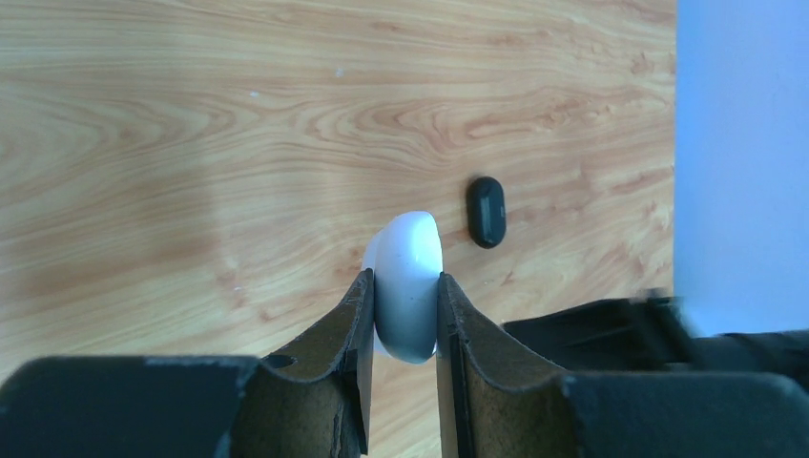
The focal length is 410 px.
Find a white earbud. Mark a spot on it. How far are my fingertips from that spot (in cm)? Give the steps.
Where the fingertips would meet: pixel (407, 281), depth: about 14.9 cm
White earbud: pixel (403, 257), depth: about 13.4 cm
Forward = object depth - fingertip depth = 13.4 - 14.9 = -1.5 cm
Right of the fingertips: about -0.1 cm
Down from the fingertips: about -1.0 cm
Straight-line distance = sqrt(forward^2 + right^2 + down^2) = sqrt((-1.5)^2 + (-0.1)^2 + (-1.0)^2) = 1.8 cm
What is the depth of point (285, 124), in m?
0.27
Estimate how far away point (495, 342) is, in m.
0.09
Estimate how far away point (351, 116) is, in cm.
29.8
